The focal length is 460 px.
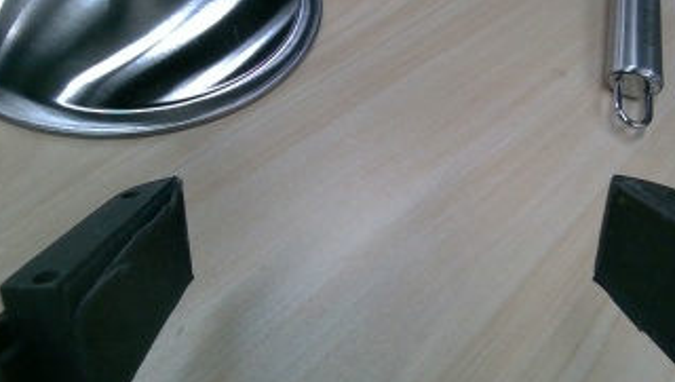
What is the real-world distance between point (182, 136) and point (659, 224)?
0.13 meters

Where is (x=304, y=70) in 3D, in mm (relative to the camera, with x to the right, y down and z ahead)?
(-12, -46, 173)

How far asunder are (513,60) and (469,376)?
0.426 ft

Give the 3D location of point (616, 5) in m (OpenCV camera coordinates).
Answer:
(0.127, -0.084, 0.199)

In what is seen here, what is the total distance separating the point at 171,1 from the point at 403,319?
143mm

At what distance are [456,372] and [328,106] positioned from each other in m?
0.10

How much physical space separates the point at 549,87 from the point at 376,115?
76 mm

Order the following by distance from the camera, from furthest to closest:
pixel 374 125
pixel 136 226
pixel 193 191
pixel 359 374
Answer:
1. pixel 374 125
2. pixel 193 191
3. pixel 359 374
4. pixel 136 226

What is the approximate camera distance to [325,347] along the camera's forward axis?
122mm

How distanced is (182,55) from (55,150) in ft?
0.17

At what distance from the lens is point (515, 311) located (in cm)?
13.2

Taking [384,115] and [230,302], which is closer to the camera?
[230,302]

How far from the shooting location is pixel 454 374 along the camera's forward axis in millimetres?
122

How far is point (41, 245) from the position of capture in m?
0.13

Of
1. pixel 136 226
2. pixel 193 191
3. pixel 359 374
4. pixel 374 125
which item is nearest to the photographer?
pixel 136 226

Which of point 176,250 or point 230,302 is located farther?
point 230,302

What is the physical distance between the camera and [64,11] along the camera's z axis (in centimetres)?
16.5

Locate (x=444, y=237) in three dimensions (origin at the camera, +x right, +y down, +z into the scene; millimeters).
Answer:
(33, 14, 142)

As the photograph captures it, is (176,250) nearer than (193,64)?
Yes

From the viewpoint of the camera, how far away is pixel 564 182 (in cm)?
15.8

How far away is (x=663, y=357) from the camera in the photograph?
0.425 feet

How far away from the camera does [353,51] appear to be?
18.1 centimetres

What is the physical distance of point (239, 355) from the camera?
119mm
